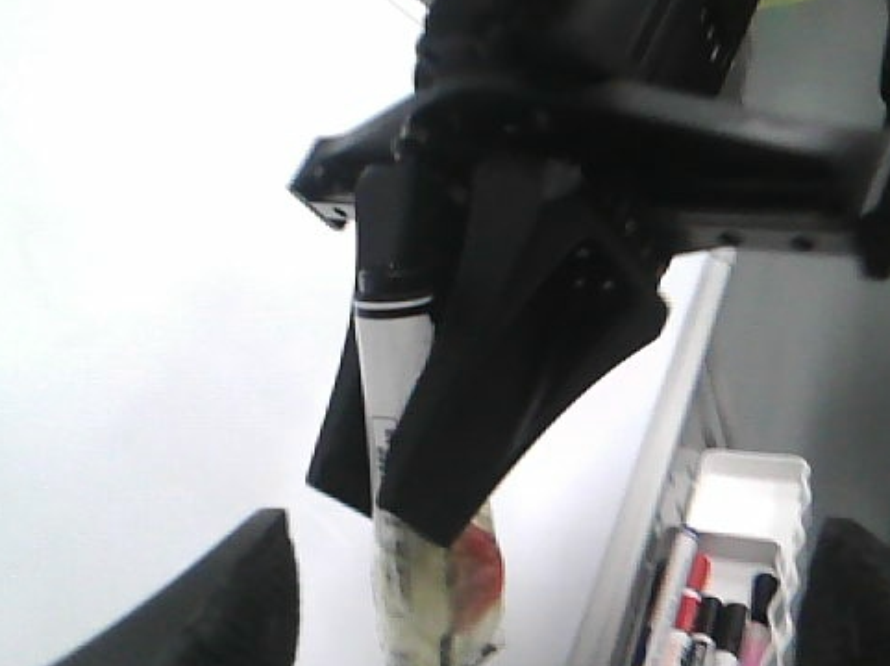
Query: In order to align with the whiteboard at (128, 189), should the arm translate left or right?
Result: Left.
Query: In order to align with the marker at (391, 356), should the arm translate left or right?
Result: Left.
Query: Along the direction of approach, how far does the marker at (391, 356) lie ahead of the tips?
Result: 7.5 centimeters.
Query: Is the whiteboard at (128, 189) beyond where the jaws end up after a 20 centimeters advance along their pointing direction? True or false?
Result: True.
